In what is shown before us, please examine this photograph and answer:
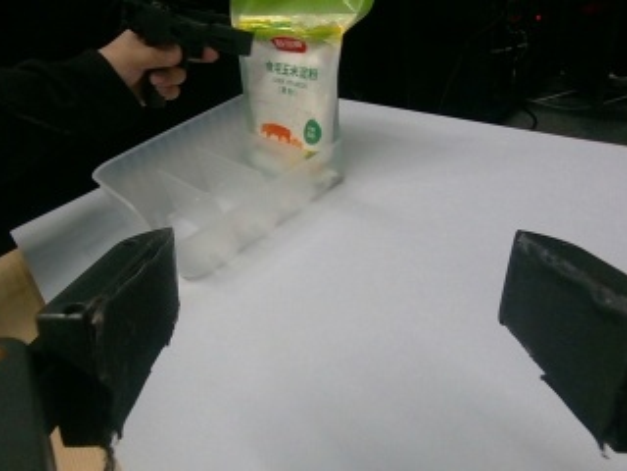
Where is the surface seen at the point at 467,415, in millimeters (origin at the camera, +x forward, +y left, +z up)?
(246, -88, -103)

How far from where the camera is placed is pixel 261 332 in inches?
12.90

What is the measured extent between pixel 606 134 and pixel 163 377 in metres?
1.806

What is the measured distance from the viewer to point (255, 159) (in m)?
0.496

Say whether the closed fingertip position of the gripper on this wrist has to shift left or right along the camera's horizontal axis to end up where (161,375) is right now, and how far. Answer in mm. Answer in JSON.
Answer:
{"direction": "left", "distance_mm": 118}

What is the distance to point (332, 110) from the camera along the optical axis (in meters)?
0.426

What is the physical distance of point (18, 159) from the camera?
1.316ft

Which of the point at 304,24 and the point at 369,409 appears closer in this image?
the point at 369,409

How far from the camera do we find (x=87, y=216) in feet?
1.797

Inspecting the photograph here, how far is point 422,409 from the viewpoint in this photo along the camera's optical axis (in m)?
0.254

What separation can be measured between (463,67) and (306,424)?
1621 millimetres

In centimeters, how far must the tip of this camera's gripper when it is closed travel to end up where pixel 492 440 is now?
18.4

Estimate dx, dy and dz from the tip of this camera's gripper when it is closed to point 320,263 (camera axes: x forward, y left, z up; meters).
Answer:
(0.264, -0.001, -0.019)

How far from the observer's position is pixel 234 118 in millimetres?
505

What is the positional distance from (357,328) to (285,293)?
0.073 m

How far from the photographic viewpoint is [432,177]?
1.471 ft

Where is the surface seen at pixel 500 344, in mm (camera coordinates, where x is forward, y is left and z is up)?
(278, -120, -70)

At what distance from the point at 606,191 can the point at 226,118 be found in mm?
390

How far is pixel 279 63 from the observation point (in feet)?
1.450

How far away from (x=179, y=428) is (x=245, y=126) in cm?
35.1

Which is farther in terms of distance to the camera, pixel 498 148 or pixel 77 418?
pixel 498 148

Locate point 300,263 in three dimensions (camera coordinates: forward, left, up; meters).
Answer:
(0.382, 0.012, -0.025)

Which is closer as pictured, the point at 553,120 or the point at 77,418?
the point at 77,418

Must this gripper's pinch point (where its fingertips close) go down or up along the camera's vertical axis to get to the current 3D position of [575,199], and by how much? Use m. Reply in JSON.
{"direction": "up", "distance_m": 0.038}

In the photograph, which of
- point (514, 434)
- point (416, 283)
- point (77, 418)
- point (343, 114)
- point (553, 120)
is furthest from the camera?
point (553, 120)

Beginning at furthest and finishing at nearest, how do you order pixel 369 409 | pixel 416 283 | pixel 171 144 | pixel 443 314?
1. pixel 171 144
2. pixel 416 283
3. pixel 443 314
4. pixel 369 409

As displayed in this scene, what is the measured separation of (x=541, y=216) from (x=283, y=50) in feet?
0.957
